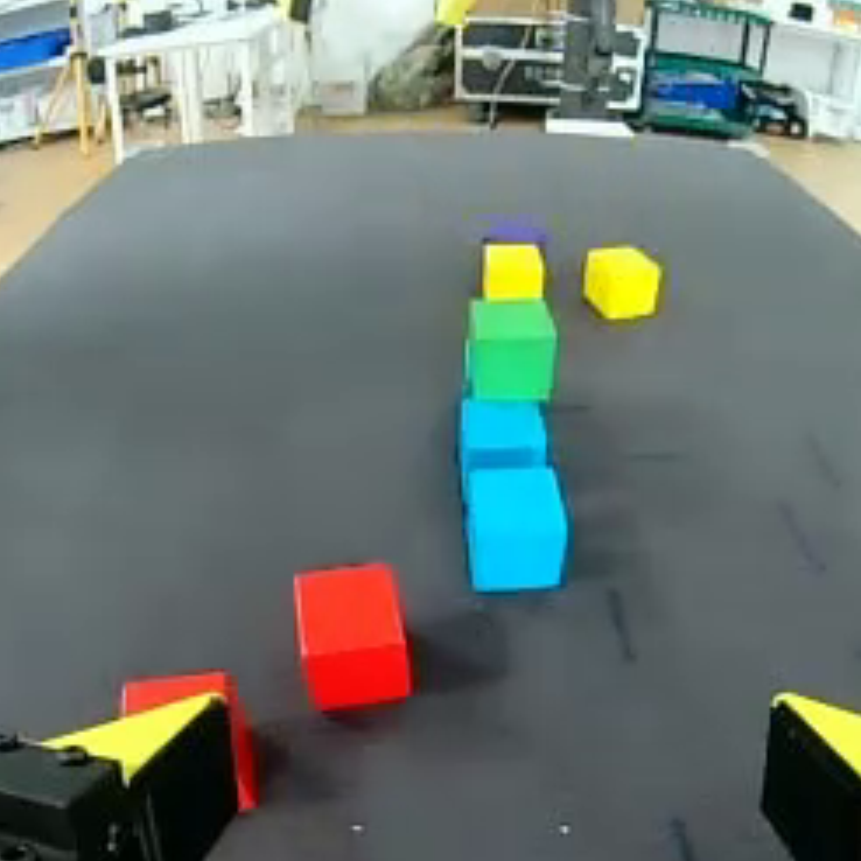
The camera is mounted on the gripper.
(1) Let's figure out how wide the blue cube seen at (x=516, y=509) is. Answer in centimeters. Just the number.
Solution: 3
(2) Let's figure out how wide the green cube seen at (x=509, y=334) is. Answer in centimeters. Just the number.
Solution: 3
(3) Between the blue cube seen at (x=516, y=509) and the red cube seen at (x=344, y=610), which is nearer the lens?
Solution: red cube
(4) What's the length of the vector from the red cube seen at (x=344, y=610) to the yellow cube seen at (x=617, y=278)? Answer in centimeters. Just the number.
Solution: 26
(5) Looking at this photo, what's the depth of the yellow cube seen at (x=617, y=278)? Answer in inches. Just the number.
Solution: 16
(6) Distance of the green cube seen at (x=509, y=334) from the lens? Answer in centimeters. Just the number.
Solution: 27
